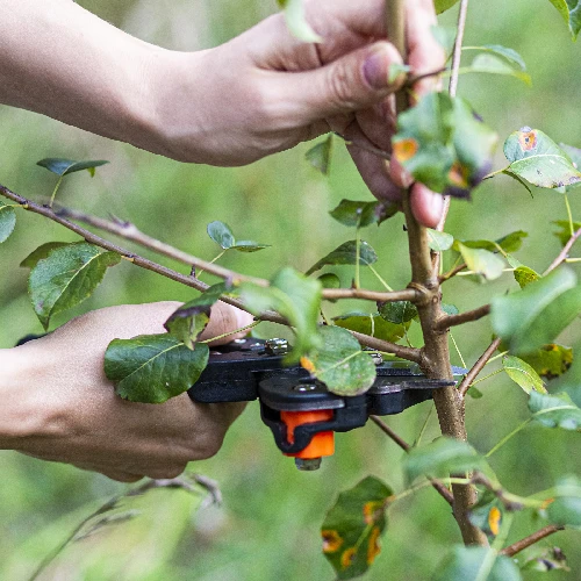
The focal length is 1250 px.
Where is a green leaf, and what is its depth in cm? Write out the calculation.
Pixel: (444, 144)
Opposite edges: (409, 109), (480, 181)
Apparent span = √((480 − 409)² + (181 − 109)²) = 101 px
Real span ≈ 4.3 cm
Depth = focal length × real span ÷ apparent span = 1250 × 4.3 ÷ 101 = 53.2 cm
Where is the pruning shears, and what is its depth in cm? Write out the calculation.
Pixel: (307, 396)
Opposite edges: (195, 385), (451, 385)
Apparent span = 451 − 195 = 256 px
Real span ≈ 13.3 cm
Depth = focal length × real span ÷ apparent span = 1250 × 13.3 ÷ 256 = 64.9 cm
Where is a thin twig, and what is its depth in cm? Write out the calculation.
Pixel: (408, 449)
Opposite edges: (374, 416), (453, 501)
Apparent span = √((453 − 374)² + (501 − 416)²) = 116 px
Real span ≈ 6.4 cm
Depth = focal length × real span ÷ apparent span = 1250 × 6.4 ÷ 116 = 69.0 cm
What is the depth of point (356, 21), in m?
0.640
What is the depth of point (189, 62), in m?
0.717
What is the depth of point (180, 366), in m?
0.660
